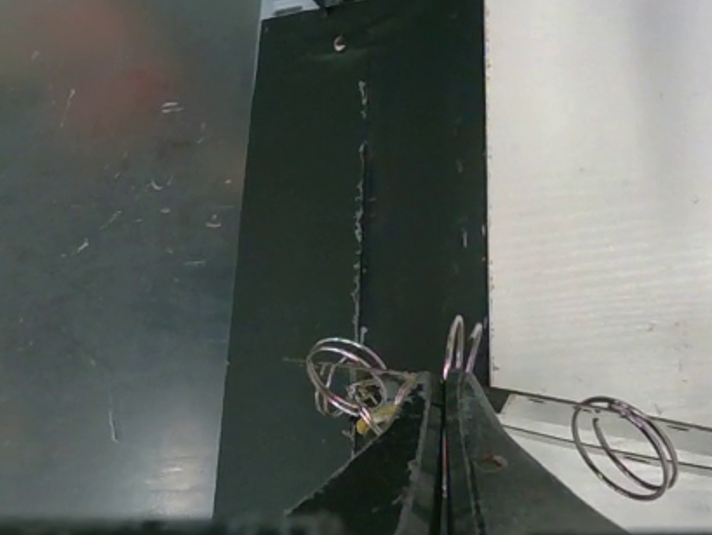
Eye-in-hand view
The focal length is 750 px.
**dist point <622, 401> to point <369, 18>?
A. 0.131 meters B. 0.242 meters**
B. 0.242 meters

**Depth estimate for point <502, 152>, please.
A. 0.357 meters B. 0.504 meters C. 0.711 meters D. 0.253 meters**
A. 0.357 meters

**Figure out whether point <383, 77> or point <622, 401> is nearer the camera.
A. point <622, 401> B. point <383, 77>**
A. point <622, 401>

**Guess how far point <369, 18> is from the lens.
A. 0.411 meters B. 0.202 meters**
A. 0.411 meters

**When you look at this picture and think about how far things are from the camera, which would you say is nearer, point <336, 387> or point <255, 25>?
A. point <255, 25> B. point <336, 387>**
B. point <336, 387>

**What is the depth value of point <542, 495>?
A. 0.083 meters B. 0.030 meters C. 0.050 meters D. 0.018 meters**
A. 0.083 meters

